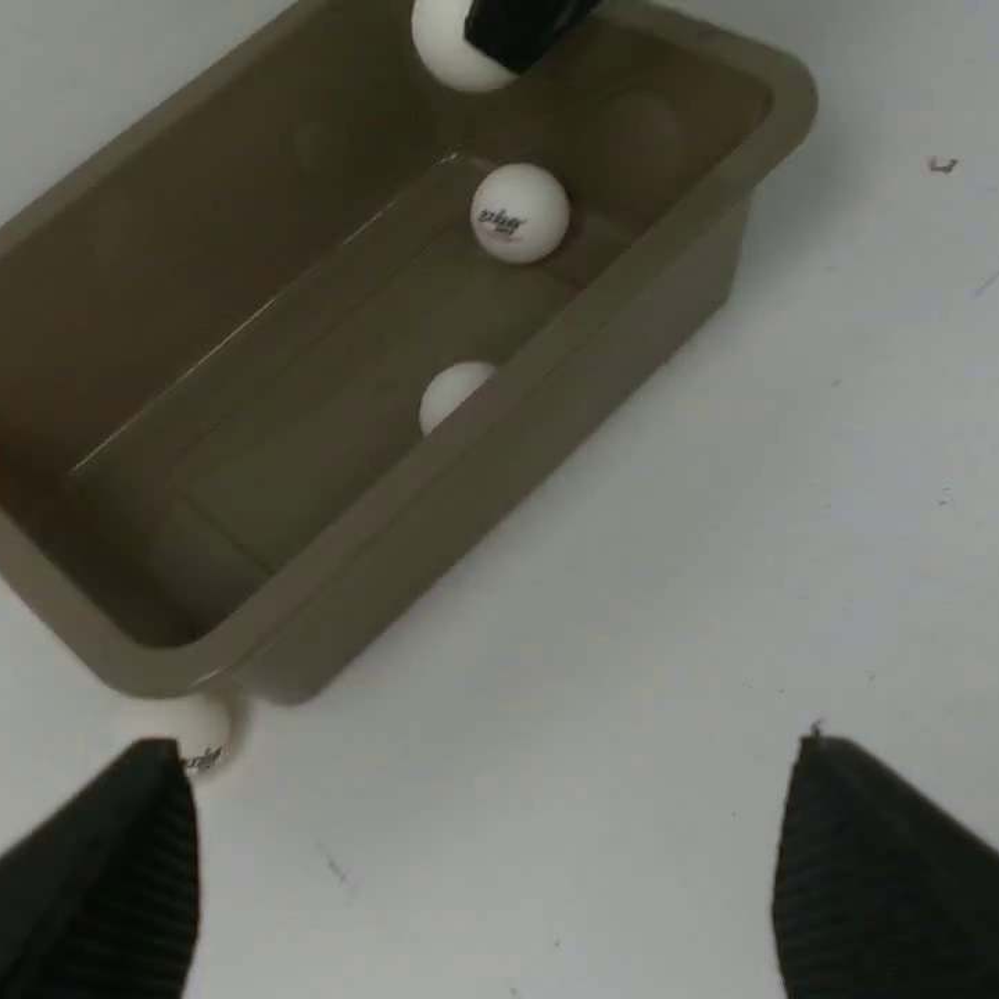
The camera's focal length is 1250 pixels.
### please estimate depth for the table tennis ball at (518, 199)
The camera is 49.9 centimetres from the table tennis ball at (518, 199).

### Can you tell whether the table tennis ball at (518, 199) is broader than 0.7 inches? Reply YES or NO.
YES

